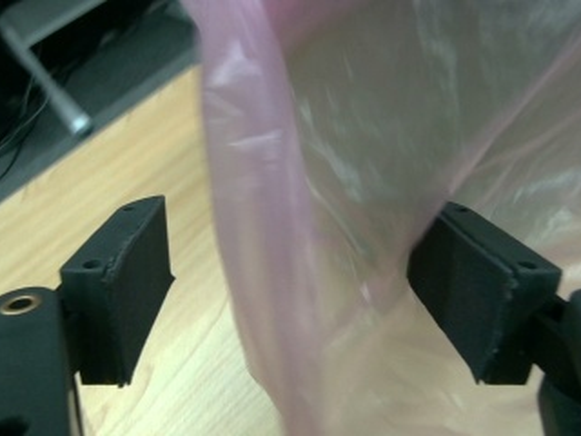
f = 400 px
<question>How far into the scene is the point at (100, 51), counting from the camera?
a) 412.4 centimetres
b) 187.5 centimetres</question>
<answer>b</answer>
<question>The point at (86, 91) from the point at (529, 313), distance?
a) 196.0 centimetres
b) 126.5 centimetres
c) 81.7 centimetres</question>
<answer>a</answer>
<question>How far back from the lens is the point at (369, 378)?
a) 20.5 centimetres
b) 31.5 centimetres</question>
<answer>a</answer>
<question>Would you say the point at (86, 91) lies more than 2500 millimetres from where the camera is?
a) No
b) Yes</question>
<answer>a</answer>
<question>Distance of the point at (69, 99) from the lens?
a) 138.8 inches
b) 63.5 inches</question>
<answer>b</answer>
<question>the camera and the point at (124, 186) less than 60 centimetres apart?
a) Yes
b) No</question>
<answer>a</answer>
